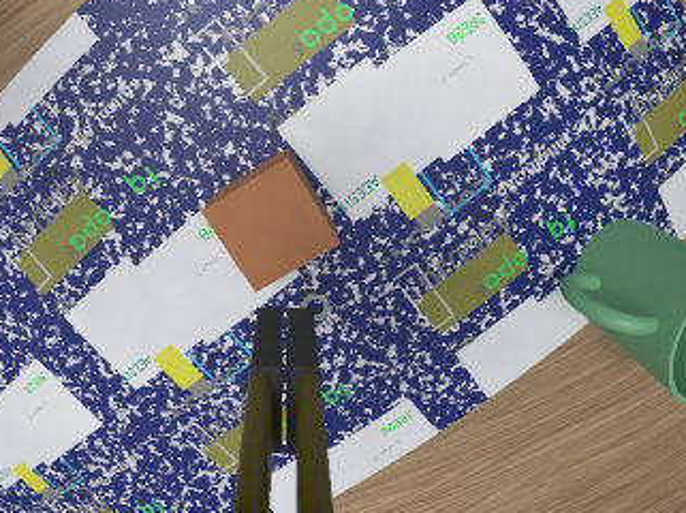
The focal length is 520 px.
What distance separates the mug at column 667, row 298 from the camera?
22.5 centimeters.

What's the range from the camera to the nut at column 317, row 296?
29.1 centimeters.

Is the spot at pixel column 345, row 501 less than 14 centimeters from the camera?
No.

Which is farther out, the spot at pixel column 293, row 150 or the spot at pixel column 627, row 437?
The spot at pixel column 627, row 437.

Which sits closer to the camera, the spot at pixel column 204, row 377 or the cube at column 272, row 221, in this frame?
The cube at column 272, row 221.

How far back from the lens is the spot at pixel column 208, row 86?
25.8 centimeters.

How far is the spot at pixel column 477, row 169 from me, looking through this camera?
28.6 centimeters.

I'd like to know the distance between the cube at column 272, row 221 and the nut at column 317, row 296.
7.0 centimeters.

